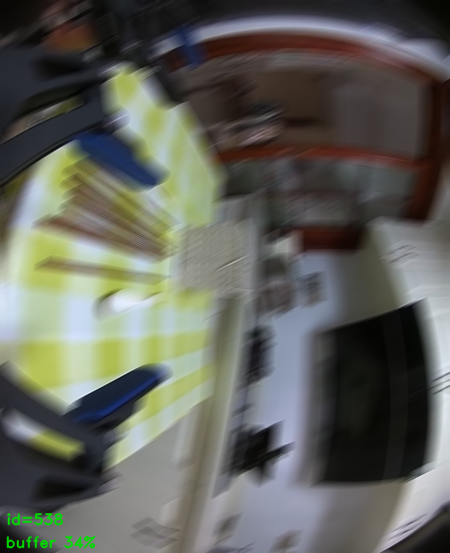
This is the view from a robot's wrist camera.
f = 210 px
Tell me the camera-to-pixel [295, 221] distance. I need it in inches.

63.9

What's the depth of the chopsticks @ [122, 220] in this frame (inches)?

11.6

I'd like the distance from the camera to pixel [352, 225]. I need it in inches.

58.6

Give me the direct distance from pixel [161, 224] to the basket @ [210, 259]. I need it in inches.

4.9

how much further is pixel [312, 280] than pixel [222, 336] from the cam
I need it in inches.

28.4

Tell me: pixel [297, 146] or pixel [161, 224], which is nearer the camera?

pixel [161, 224]

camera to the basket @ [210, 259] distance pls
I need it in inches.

17.7

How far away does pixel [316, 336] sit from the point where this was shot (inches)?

48.3

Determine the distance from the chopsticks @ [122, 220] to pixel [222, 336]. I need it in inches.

22.7

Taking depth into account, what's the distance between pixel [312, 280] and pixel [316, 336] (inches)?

17.5

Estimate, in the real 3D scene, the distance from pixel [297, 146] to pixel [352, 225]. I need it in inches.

32.5

